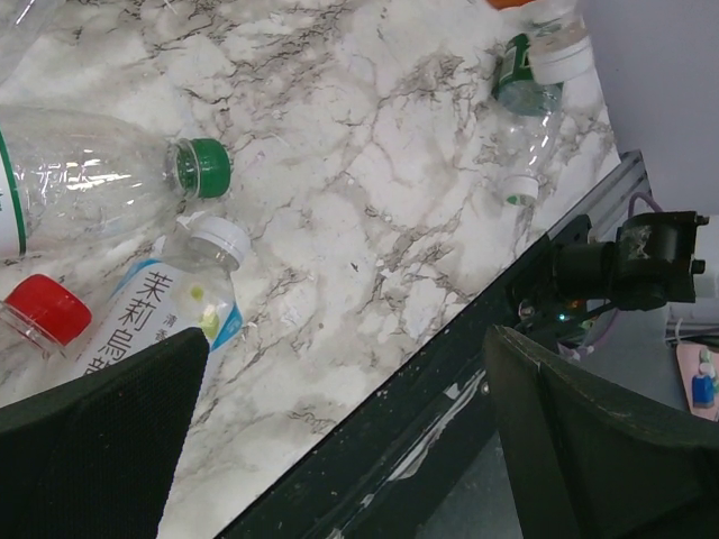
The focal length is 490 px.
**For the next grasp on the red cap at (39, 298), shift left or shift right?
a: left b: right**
a

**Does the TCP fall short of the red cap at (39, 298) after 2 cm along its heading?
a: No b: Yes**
b

